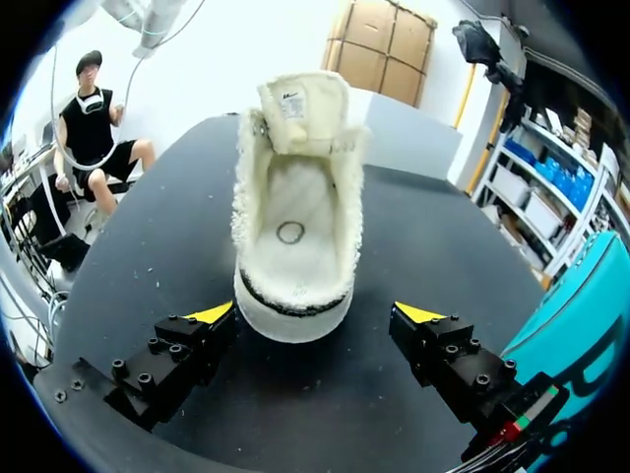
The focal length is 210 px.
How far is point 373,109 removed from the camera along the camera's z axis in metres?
0.313

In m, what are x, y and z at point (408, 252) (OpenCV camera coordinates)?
(0.098, 0.021, 0.203)

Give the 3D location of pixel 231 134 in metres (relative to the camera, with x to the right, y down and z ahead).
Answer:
(-0.188, -0.223, 0.406)

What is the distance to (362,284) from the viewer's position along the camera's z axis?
160mm

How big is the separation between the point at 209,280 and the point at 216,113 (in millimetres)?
1549

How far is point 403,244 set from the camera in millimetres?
211

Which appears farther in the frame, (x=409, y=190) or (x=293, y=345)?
(x=409, y=190)

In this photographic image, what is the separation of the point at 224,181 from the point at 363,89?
140.0cm

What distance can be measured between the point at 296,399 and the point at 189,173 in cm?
28.6

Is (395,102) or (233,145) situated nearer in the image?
(395,102)

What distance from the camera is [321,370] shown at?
10.3 cm

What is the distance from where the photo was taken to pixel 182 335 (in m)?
0.060

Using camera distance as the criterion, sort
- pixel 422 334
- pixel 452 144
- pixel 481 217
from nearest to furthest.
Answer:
pixel 422 334
pixel 481 217
pixel 452 144

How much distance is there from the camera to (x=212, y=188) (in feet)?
0.733

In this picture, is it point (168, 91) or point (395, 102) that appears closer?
point (395, 102)

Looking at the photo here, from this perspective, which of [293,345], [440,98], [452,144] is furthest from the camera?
[440,98]

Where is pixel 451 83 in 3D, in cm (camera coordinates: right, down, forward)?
(128.0, -140.4, 124.3)

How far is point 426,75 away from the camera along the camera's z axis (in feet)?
3.738

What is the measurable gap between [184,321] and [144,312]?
6.9cm

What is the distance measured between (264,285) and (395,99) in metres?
1.679

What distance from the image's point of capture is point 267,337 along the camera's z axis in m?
0.113

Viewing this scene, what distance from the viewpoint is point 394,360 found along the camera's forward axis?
0.112 meters
